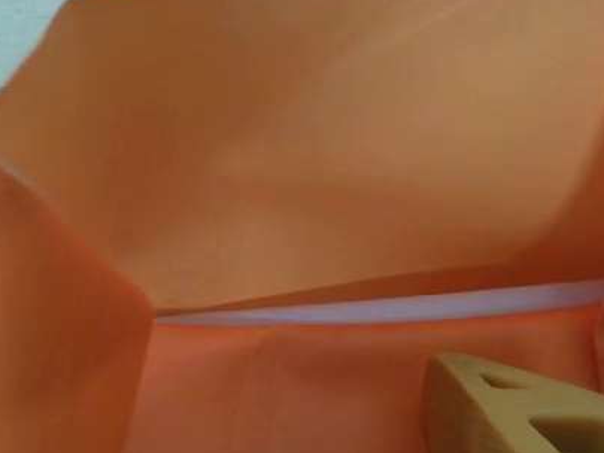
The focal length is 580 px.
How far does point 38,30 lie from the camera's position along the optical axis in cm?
31.3

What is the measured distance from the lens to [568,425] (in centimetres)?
7.7

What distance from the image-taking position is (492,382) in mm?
87

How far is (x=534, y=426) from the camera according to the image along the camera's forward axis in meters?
0.075

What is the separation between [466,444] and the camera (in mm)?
84
